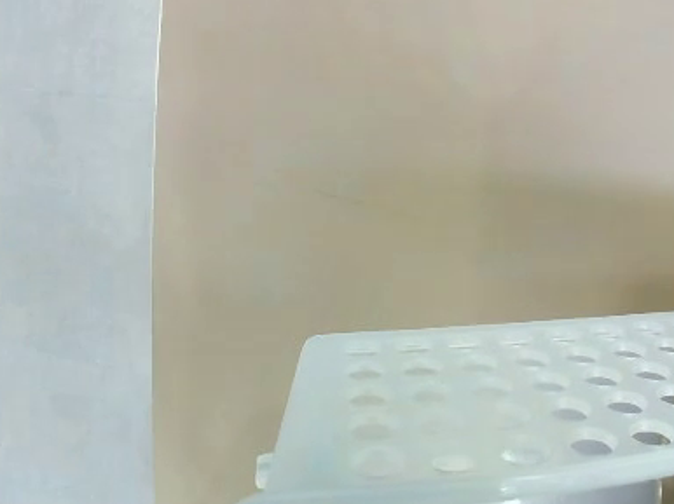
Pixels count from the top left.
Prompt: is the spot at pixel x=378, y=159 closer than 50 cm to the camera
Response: yes

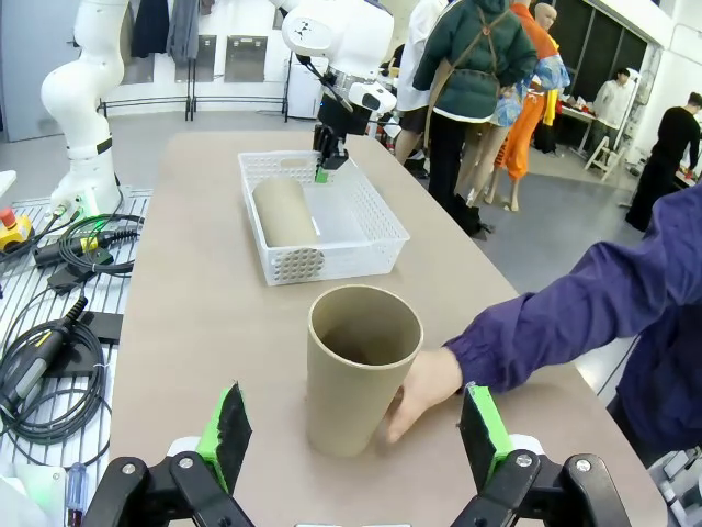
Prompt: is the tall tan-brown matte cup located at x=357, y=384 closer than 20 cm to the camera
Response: no

